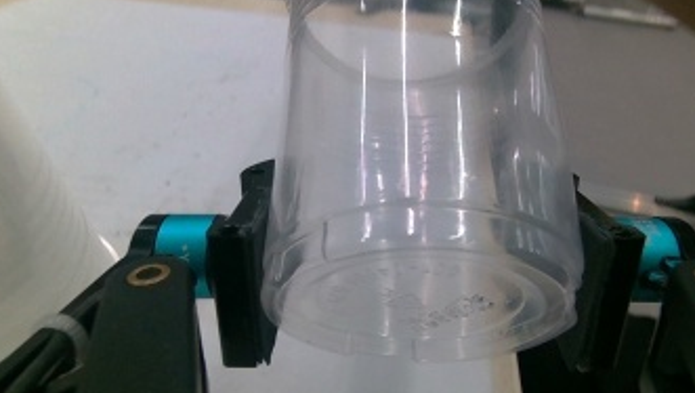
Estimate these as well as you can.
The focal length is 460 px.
Need depth of the surface at (412, 85) from the camera. Measure in centimeters. Return JSON.
Answer:
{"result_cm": 8.0}
What's the distance from my viewpoint to the surface at (658, 181) in centimeters? Return JSON.
Answer:
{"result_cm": 126.8}
How far from the camera would you say the surface at (271, 217) is in centimeters? Return JSON.
Answer:
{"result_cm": 8.6}
which is nearer, the surface at (253, 160) or the surface at (546, 286)
Return JSON.
Answer:
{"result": "surface at (546, 286)"}
